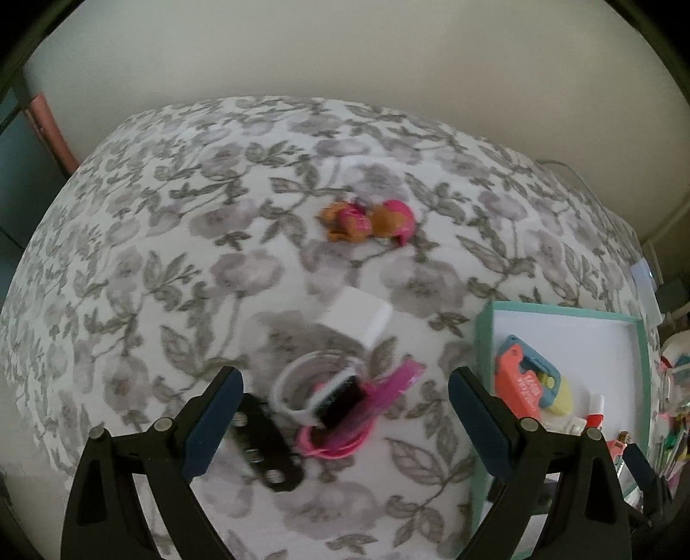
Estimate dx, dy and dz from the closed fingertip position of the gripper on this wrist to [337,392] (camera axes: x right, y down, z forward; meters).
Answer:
(-0.004, 0.023, 0.020)

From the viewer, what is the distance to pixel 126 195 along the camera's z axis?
274 millimetres

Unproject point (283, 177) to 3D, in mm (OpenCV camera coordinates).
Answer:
(-67, -132, 271)

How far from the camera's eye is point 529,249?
0.784 ft

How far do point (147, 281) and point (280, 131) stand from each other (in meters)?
0.262

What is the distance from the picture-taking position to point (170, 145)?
0.317 m

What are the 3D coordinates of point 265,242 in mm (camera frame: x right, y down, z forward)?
(-73, -49, 236)

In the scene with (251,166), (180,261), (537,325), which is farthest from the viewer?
(251,166)

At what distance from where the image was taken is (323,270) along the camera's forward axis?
0.225 metres

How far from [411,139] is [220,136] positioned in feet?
0.918

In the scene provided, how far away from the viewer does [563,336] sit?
198 millimetres

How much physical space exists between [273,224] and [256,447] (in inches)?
7.66

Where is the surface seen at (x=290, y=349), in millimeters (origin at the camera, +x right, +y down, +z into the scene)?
(-41, 41, 198)

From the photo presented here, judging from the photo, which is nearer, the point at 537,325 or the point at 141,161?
the point at 537,325

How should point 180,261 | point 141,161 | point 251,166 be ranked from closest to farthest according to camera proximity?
point 180,261 → point 251,166 → point 141,161

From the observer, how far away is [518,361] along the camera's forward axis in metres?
0.171

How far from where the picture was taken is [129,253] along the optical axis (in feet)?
0.759

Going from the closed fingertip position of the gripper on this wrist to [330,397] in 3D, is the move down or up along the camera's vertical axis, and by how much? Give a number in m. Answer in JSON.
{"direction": "down", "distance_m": 0.025}

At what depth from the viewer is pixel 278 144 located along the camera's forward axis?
300mm

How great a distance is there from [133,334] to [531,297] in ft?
1.289

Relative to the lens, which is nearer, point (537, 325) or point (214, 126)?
point (537, 325)

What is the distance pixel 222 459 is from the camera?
160 millimetres

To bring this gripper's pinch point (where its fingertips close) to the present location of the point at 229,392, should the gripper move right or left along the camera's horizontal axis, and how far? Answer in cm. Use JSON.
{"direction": "left", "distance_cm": 4.6}

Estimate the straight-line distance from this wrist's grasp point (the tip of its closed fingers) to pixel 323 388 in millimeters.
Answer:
30

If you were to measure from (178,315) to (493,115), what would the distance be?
0.511 meters

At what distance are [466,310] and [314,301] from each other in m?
0.131

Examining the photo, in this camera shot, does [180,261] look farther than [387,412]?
Yes
